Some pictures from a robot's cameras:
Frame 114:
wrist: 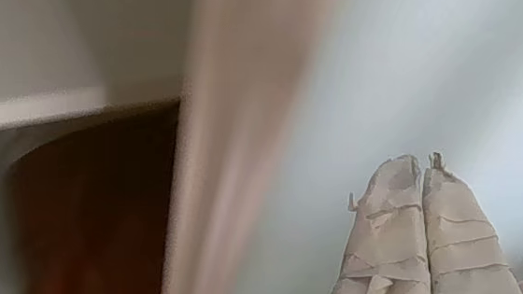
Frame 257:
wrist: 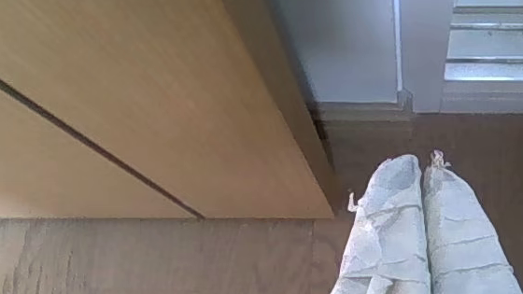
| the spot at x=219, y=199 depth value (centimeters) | 63.1 |
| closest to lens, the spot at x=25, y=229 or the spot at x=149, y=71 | spot at x=149, y=71 |
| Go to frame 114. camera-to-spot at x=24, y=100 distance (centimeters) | 28.6 |
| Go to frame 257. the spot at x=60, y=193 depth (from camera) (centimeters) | 63.6 |
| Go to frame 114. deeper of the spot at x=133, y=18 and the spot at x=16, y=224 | spot at x=16, y=224 |
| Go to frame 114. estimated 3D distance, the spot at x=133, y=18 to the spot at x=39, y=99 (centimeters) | 6.3 |
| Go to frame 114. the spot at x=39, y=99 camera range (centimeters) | 28.8 |
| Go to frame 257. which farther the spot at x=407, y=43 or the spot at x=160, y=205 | spot at x=160, y=205 |
